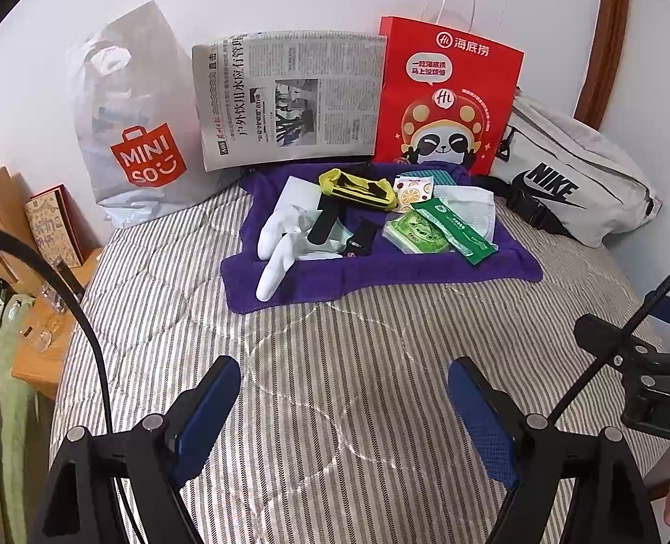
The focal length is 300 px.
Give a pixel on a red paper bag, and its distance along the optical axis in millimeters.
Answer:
(448,96), 389 millimeters

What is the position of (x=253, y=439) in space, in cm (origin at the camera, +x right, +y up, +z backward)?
(-7.0, -14.1, -22.0)

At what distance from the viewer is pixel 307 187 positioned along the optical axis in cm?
39.5

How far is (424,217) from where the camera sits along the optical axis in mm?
369

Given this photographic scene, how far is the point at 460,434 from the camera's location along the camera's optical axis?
22.3 cm

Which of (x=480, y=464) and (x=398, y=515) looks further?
(x=480, y=464)

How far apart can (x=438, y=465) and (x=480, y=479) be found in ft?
0.142

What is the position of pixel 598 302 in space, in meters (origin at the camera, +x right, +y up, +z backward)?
(0.406, -0.044, -0.329)

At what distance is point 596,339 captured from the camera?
105 mm

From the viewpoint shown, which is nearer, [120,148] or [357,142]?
[120,148]

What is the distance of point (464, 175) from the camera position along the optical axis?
450mm

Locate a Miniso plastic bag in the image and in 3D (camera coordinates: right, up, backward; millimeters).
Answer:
(129, 125), at (-244, 174, -263)

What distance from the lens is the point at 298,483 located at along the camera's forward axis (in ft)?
0.643

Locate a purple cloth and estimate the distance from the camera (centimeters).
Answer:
(506, 265), 34.0 centimeters

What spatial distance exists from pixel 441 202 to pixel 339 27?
33.2 centimetres

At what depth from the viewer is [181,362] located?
263 mm

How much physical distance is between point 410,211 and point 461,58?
0.862ft

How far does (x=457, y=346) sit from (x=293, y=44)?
1.410 ft

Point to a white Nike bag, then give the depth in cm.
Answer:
[575,179], 37.5 cm

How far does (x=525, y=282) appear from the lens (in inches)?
13.68

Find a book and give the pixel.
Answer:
(51,228)

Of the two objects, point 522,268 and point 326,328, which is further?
point 522,268

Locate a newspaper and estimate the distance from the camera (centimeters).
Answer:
[286,96], 37.2 centimeters
